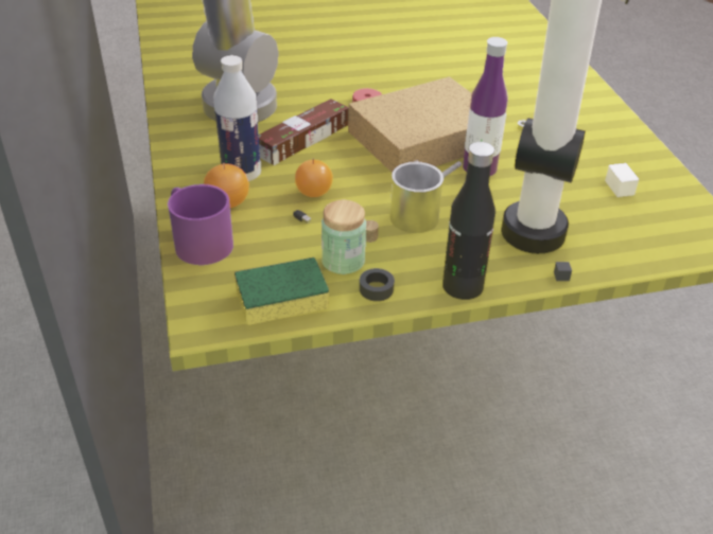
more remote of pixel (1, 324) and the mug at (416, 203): Pixel (1, 324)
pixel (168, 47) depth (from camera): 1.72 m
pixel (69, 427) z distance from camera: 1.97 m
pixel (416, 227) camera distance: 1.26 m
